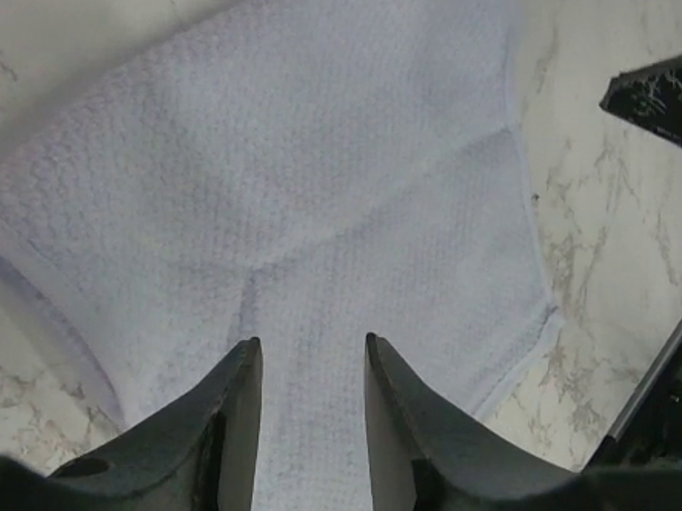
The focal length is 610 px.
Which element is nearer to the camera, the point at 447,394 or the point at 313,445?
the point at 313,445

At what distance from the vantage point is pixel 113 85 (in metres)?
0.174

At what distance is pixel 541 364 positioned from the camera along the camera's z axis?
38.6cm

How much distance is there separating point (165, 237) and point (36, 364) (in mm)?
54

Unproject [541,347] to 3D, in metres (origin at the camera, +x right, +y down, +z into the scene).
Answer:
(0.125, 0.058, 0.380)

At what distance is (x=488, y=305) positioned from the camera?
32.5cm

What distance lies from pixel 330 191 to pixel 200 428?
0.157m

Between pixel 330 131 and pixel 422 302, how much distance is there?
0.321 ft

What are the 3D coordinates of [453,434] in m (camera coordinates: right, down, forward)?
(0.017, 0.027, 0.089)

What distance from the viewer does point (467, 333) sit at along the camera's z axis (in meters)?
0.319

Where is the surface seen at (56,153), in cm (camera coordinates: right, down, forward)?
(-8.3, -3.0, 17.3)

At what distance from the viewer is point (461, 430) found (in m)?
0.091

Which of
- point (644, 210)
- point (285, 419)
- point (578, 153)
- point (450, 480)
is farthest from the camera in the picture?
point (644, 210)

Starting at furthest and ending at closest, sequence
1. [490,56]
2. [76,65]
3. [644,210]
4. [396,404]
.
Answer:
[644,210], [490,56], [76,65], [396,404]

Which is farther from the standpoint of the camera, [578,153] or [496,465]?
[578,153]

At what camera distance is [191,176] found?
193 mm

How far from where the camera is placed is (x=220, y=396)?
0.103 m

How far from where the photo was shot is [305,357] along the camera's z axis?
0.247 metres

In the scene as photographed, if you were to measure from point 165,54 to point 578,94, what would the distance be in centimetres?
27.3

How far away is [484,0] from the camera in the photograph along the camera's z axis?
27.7 cm

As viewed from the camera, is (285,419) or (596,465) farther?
(596,465)

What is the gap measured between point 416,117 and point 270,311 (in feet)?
0.351

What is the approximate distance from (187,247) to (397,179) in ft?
0.342
